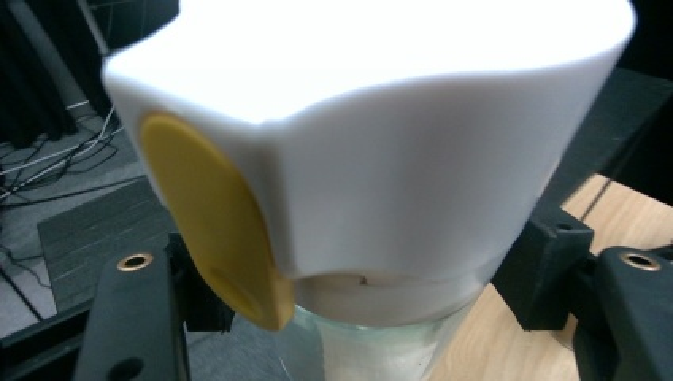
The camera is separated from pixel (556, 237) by 0.08 m.
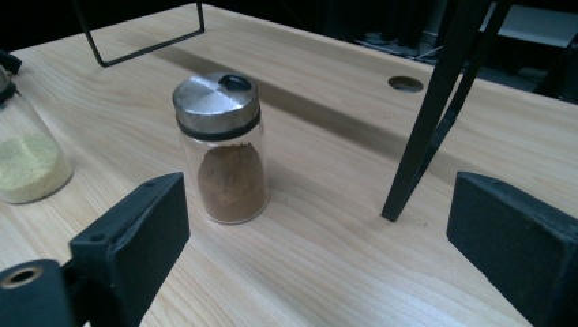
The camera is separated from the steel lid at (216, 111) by 0.17 m.
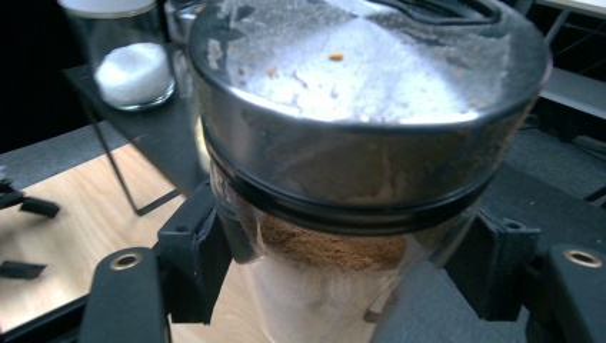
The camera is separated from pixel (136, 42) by 0.24 m.
